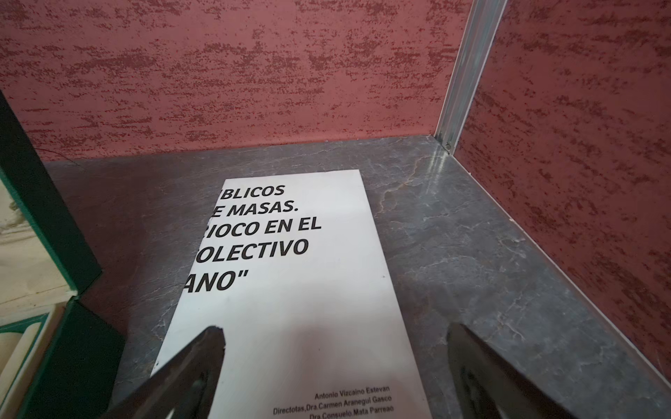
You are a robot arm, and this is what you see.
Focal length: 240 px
Q1. How far into the scene is the spot at pixel (573, 326), counting from the camera in millimetres? No need to be exact. Digits only.
A1. 196

Q2. How far into the scene is the spot at pixel (424, 327), counting from the camera in millimetres? No need to be exact. Digits only.
A2. 194

Q3. How far into the scene is the spot at pixel (535, 333), counting from the camera in millimetres? No need to be exact. Digits only.
A3. 193

Q4. How far into the scene is the spot at pixel (579, 14), counting from the camera in millimetres? No need to be exact. Digits only.
A4. 252

Q5. How far into the scene is the spot at pixel (79, 265), counting from the camera in millimetres? No need to be exact. Digits only.
A5. 159

Q6. How far into the scene is the spot at pixel (312, 403), counting from the camera in millimetres? No need to be exact. Digits only.
A6. 126

